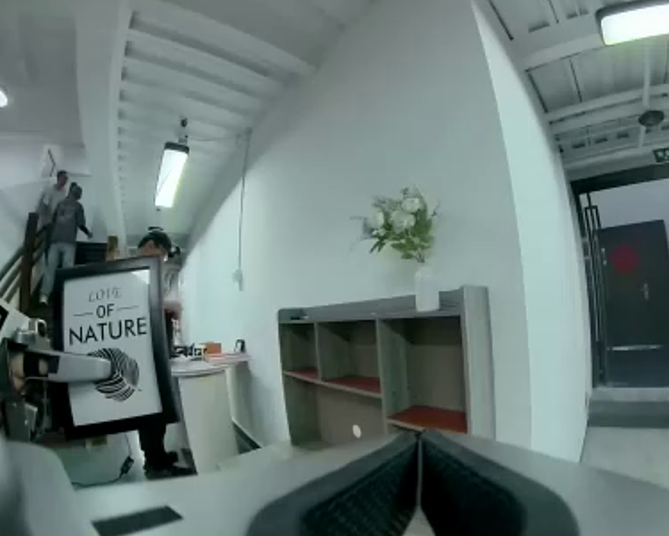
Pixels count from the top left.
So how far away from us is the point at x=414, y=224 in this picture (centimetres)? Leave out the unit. 65.9
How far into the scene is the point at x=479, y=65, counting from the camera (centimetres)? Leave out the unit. 65.1
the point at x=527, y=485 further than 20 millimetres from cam Yes.
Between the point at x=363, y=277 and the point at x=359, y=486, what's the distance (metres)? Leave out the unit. 0.919
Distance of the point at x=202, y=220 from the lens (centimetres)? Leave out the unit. 378.3
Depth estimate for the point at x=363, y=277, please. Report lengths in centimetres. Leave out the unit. 97.5
